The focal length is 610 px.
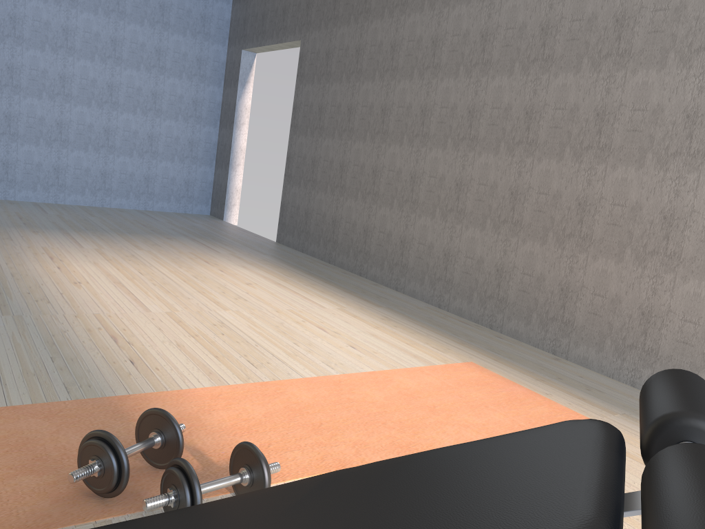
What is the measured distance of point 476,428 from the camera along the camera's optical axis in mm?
2346

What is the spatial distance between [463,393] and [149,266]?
263 centimetres

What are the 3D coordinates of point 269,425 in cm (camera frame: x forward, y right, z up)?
(212, -29, -56)

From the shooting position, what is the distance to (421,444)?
2140 mm

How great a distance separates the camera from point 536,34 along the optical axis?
12.3 ft

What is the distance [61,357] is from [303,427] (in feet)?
3.49

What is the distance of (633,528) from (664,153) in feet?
6.53

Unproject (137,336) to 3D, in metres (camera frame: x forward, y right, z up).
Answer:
(2.84, -1.00, -0.33)

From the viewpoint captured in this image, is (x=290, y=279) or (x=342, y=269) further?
(x=342, y=269)

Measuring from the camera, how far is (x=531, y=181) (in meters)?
3.74

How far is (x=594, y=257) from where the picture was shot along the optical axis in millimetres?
3377

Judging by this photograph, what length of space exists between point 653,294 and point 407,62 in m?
2.62

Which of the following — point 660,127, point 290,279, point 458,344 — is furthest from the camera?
point 290,279

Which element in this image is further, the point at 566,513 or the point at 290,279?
the point at 290,279

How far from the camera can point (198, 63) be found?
7453mm

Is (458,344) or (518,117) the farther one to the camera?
(518,117)

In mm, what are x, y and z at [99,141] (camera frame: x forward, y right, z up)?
(7021, -2909, 1413)

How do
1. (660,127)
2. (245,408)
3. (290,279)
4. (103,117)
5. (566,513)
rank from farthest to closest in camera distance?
(103,117) → (290,279) → (660,127) → (245,408) → (566,513)

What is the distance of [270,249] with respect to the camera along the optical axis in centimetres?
593

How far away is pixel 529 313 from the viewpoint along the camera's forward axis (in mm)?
3731

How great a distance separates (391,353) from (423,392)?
0.53 meters

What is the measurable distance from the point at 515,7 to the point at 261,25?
3.77 metres

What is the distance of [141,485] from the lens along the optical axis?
5.39 feet
